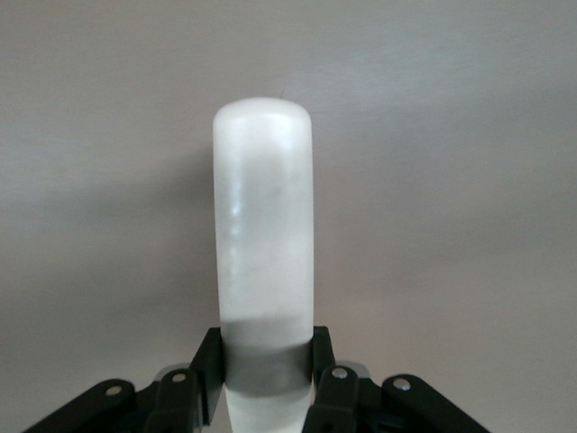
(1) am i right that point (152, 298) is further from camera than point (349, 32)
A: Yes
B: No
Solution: A
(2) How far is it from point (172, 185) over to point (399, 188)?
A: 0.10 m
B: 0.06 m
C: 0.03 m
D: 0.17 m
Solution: D
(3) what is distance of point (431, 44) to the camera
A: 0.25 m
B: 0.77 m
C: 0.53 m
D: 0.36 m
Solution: A
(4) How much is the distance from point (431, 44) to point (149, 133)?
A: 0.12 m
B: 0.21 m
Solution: B
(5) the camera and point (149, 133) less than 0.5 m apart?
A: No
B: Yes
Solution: B
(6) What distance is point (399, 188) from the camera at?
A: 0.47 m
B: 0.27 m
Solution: B
